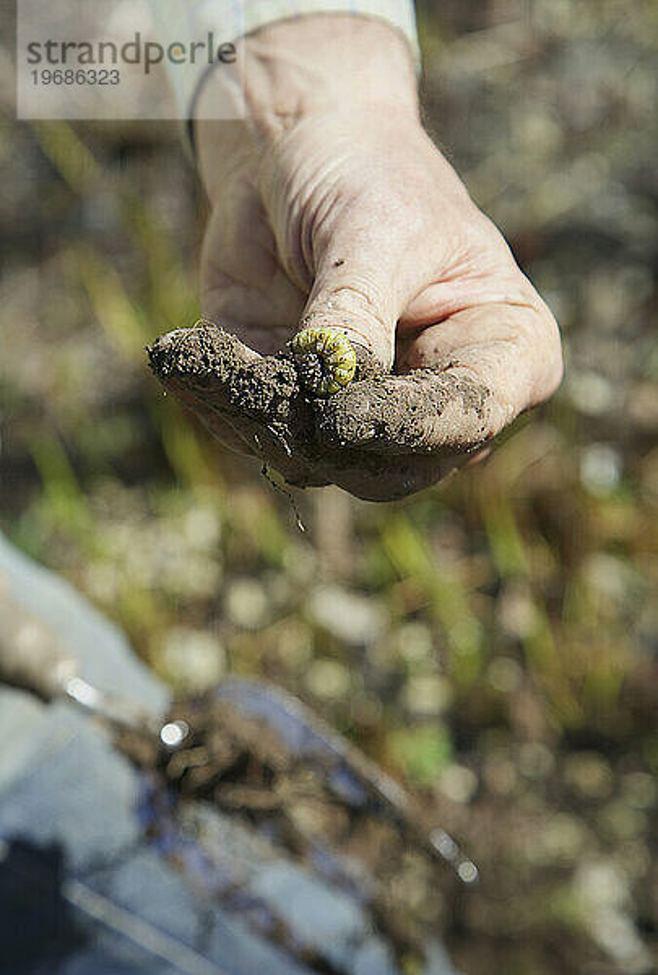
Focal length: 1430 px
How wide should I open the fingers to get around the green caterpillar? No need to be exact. about 2 cm
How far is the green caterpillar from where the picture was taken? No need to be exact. about 37 cm
